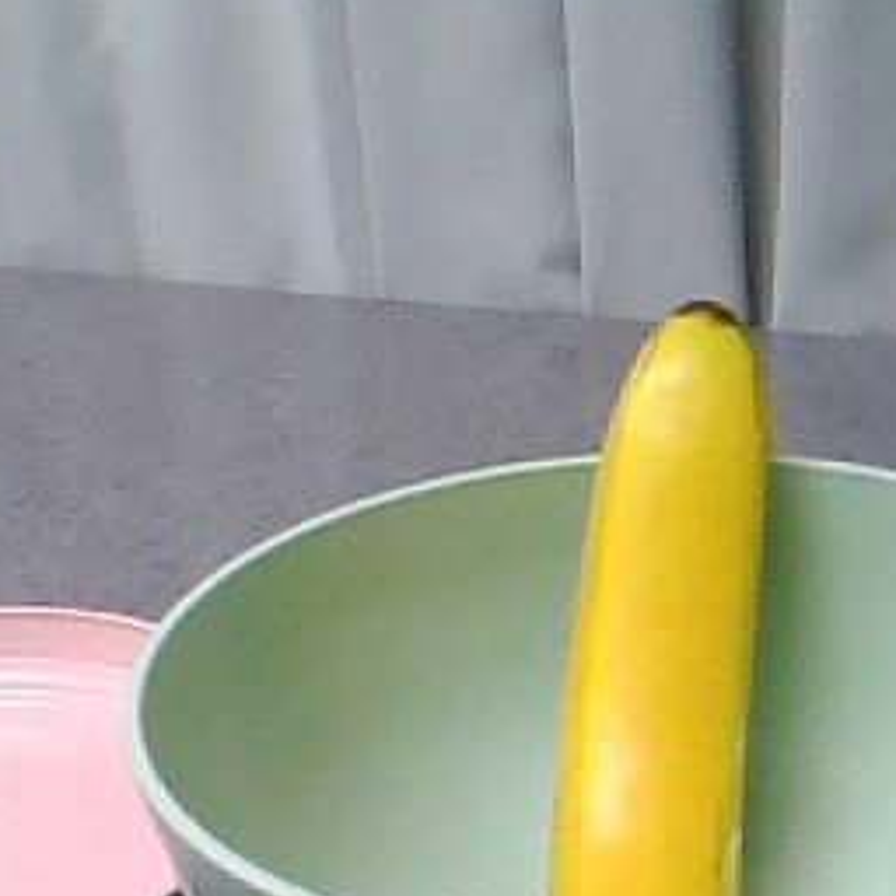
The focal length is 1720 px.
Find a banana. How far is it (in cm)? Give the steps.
Pixel: (649, 792)
Opposite edges: (577, 620), (755, 632)
Apparent size = sqrt((755 - 577)^2 + (632 - 620)^2) = 178 px
True size ≈ 3.9 cm
Distance = focal length * true size / apparent size = 1720 * 3.9 / 178 = 37.7 cm
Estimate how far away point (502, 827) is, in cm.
41.1
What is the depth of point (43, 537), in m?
0.65
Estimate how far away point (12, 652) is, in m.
0.52
